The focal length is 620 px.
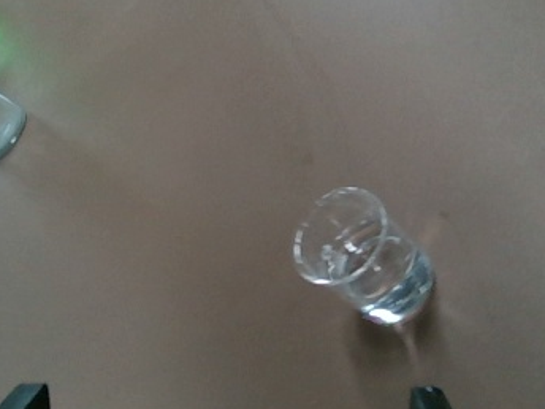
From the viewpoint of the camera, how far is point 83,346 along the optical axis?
442 mm

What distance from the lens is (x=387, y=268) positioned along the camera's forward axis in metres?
0.29

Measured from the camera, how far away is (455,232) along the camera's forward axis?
314 mm

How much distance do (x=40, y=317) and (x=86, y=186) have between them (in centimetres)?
12.1

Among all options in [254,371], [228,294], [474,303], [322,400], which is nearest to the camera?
[474,303]

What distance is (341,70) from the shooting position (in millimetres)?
422

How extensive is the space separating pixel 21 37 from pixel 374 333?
0.72 m

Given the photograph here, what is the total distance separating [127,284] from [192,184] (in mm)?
86

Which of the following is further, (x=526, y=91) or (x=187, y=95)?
(x=187, y=95)

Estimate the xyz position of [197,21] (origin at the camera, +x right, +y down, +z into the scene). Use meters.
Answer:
(-0.071, -0.173, 0.574)

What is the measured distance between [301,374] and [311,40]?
0.25m

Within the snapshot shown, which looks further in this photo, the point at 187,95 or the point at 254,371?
the point at 187,95

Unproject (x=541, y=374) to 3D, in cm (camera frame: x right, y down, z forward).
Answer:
(11.3, 7.2, 26.0)

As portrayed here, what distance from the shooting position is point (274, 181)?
0.41 metres

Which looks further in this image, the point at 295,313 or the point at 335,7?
the point at 335,7

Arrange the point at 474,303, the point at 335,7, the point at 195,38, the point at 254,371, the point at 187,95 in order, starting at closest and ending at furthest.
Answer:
the point at 474,303 → the point at 254,371 → the point at 335,7 → the point at 187,95 → the point at 195,38

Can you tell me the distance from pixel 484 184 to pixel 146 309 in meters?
0.24

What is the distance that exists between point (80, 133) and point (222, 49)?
0.18m

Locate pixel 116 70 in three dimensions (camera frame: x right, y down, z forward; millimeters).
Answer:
(-159, -137, 620)

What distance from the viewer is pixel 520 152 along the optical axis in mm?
313

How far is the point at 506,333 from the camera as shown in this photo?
276mm

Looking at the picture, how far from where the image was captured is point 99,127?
58.2cm

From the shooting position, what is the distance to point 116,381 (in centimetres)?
40.6
